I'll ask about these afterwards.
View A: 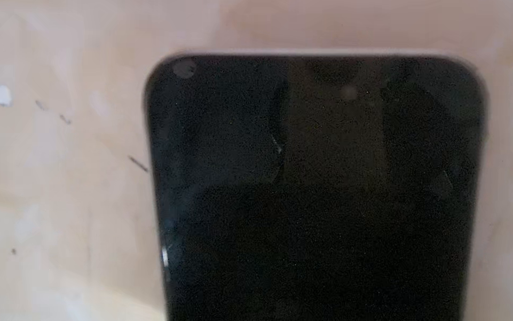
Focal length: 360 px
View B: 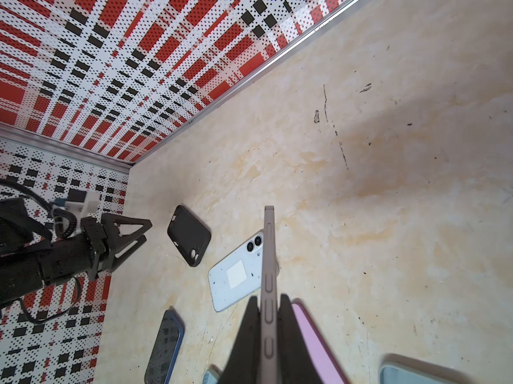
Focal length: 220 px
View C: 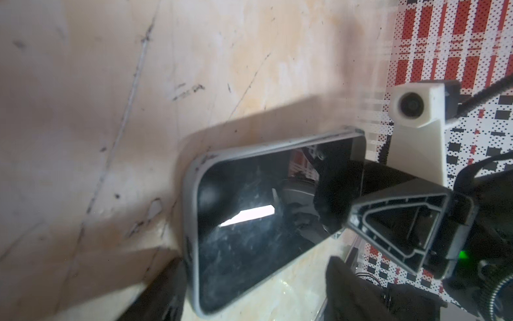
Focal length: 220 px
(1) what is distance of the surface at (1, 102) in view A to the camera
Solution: 0.115 metres or so.
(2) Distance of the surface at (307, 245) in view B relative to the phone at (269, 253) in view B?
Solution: My estimate is 0.210 metres.
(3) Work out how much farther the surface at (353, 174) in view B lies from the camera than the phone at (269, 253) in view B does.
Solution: 0.175 metres more distance.
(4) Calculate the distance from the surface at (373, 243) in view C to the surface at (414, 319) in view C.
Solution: About 0.290 metres apart.
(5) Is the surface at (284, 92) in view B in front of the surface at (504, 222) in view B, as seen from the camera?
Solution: No.
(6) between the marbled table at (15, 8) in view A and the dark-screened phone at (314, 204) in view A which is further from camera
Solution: Farther: the marbled table
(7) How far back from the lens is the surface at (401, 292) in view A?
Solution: Its depth is about 0.076 metres.
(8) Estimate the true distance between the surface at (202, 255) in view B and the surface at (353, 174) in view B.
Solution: Around 0.316 metres, point to point.
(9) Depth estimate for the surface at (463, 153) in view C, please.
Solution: The camera is 0.536 metres from the surface at (463, 153) in view C.
